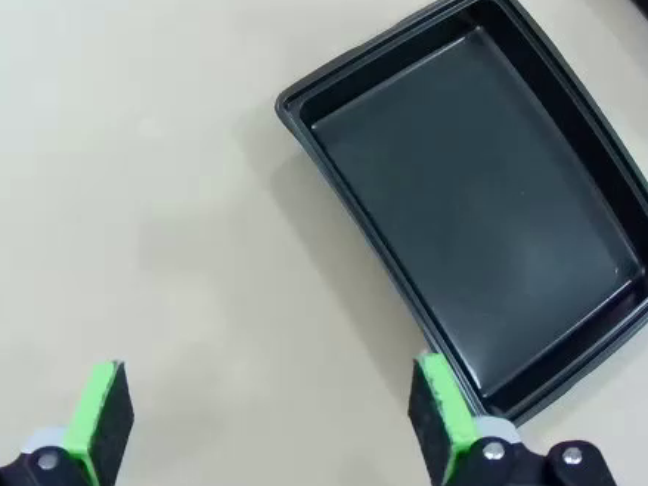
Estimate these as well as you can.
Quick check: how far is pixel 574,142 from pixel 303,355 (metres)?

0.180 metres

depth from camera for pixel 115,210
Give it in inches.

10.6 inches

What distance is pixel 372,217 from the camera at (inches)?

10.4 inches

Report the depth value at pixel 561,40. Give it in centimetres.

27.4 centimetres

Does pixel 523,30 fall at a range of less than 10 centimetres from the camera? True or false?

false

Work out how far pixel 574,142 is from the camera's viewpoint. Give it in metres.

0.260 metres

